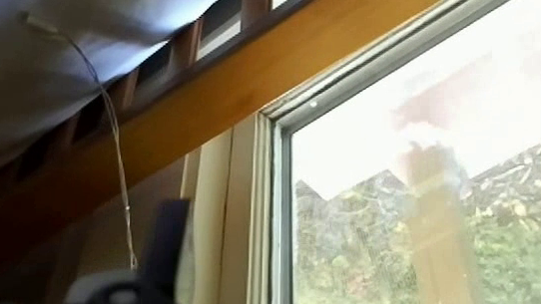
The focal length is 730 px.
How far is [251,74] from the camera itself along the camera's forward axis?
0.639 m

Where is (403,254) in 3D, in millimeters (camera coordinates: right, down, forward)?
(120, 93, 667)

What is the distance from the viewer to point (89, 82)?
2.505ft

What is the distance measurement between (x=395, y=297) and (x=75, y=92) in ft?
1.277

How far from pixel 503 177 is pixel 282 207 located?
0.794 feet

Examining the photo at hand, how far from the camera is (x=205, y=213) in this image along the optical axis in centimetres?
77.0

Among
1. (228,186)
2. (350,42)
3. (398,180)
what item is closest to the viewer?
(350,42)

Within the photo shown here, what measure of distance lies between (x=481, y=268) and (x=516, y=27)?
10.63 inches

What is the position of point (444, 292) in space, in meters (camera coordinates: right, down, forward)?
(0.145, 0.117, 0.616)

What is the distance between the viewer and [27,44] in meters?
0.714

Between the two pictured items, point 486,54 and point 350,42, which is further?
point 486,54

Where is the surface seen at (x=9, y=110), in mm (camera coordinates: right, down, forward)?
(-279, -45, 775)

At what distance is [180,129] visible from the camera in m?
0.684

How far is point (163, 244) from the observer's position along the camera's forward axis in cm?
13.5

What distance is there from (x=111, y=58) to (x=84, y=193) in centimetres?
14.3

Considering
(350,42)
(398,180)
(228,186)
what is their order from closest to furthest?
(350,42) < (398,180) < (228,186)

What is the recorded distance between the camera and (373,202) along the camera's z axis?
2.397 feet

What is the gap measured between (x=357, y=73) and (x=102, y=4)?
11.82 inches

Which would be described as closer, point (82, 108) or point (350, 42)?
point (350, 42)

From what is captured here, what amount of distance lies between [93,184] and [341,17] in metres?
0.316

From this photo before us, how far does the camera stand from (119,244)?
2.517 feet

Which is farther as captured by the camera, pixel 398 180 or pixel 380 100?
pixel 380 100

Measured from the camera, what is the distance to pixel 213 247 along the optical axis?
749 mm
